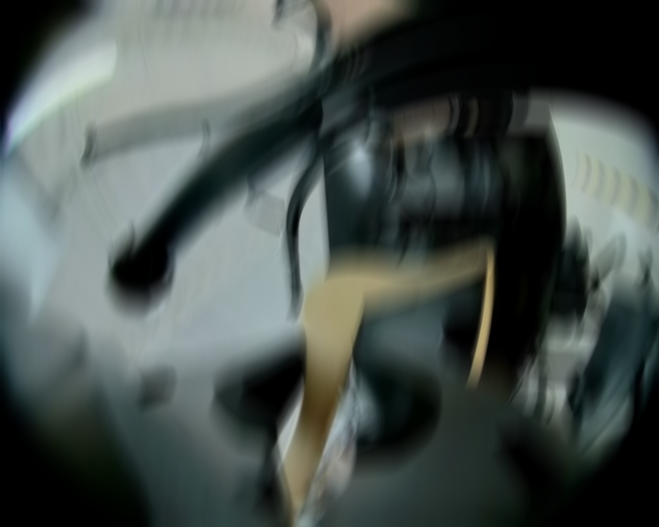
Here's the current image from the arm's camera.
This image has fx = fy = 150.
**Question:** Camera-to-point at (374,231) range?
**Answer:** 411 millimeters

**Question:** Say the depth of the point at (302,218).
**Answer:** 1872 millimeters

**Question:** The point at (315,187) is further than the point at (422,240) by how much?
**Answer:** 1853 millimeters

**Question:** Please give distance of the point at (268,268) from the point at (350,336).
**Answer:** 1759 millimeters

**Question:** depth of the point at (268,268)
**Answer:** 1719 millimeters

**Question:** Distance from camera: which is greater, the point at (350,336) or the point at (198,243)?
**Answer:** the point at (198,243)

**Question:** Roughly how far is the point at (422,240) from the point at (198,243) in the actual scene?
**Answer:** 1624 millimeters

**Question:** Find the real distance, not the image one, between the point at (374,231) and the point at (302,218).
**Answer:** 1590 millimeters

